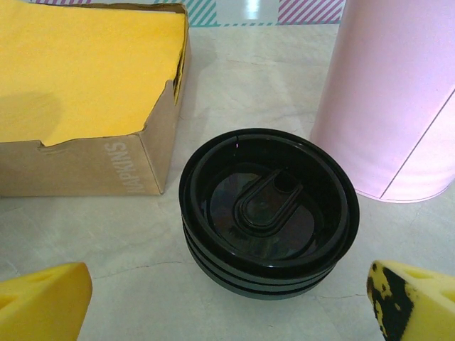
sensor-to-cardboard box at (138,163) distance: 6.8 inches.
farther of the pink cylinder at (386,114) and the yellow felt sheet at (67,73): The yellow felt sheet.
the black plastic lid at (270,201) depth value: 6.2 inches.
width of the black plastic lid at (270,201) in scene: 3.1 inches.
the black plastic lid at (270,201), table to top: 2.0 inches.
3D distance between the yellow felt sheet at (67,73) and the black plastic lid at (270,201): 8.0 inches.
